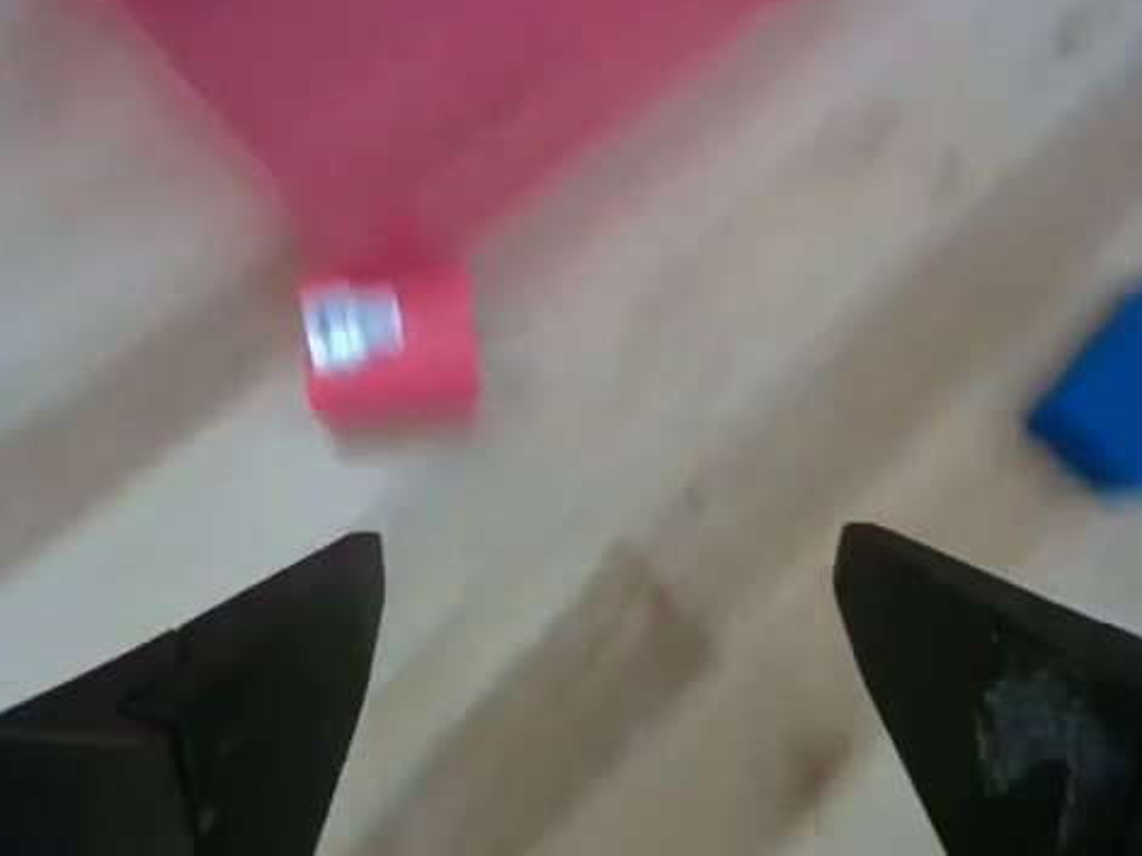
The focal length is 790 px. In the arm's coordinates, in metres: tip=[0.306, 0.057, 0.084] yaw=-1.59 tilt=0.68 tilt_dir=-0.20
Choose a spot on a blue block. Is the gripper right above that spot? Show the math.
Blue block: at (1138, 381)
Where the gripper would land: (536, 619)
Offset right in the picture ≈ 0.172 m
Offset up in the picture ≈ 0.064 m
Picture right, in the arm's axes = (cos(yaw), sin(yaw)) = (cos(-1.59), sin(-1.59)) = (-0.019, -1.000)
Picture up, in the arm's axes = (-sin(yaw), cos(yaw)) = (1.000, -0.019)
Move = offset right × picture right + offset up × picture up = 0.172 × (-0.019, -1.000) + 0.064 × (1.000, -0.019) = (0.061, -0.173) m
Target = tip + move = (0.306, 0.057) + (0.061, -0.173) = (0.367, -0.116) m
Length of the move = √(0.061² + (-0.173)²) = 0.183 m
Lined up (within 0.02 m)? 0.183 ≥ 0.02, so no
